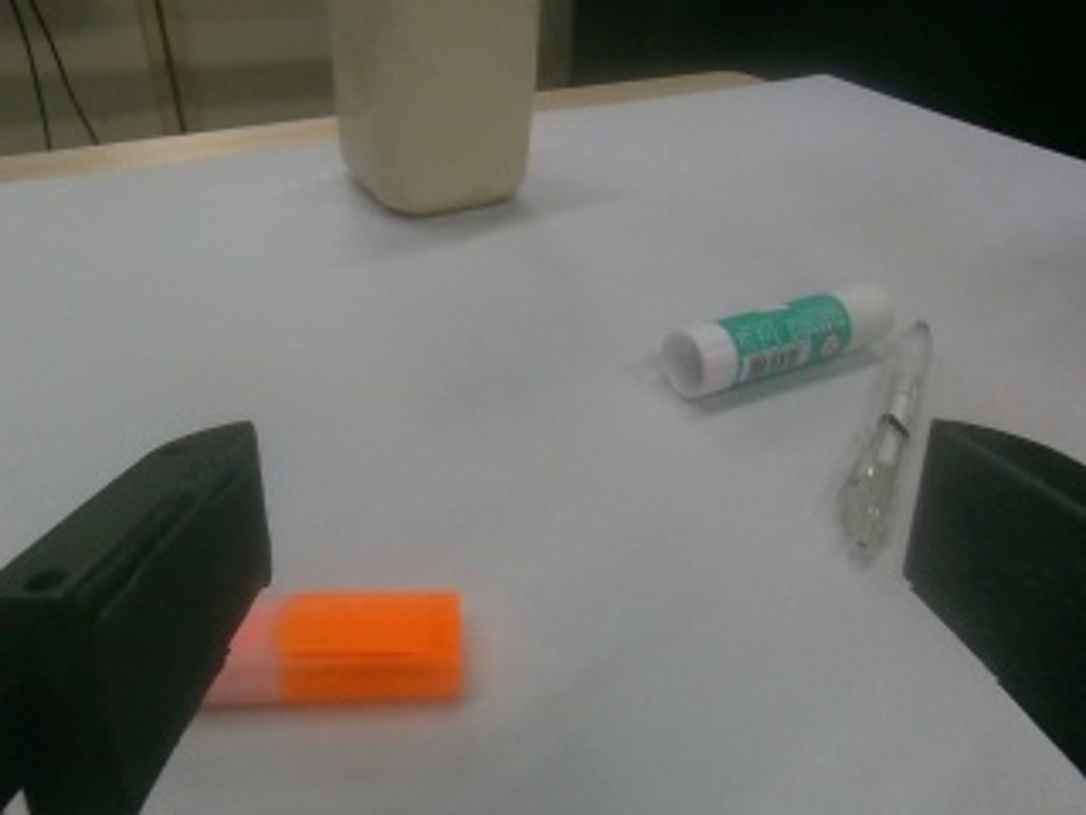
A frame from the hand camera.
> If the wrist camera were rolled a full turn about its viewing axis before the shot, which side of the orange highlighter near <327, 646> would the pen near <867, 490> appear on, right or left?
right
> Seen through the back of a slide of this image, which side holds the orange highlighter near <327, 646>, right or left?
right
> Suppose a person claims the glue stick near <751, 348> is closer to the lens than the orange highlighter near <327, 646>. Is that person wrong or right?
wrong
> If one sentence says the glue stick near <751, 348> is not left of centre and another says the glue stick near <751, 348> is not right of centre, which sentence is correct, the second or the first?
the first
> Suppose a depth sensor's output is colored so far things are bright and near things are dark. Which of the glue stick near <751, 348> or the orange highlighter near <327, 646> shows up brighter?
the glue stick
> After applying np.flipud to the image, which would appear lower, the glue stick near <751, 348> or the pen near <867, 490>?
the glue stick
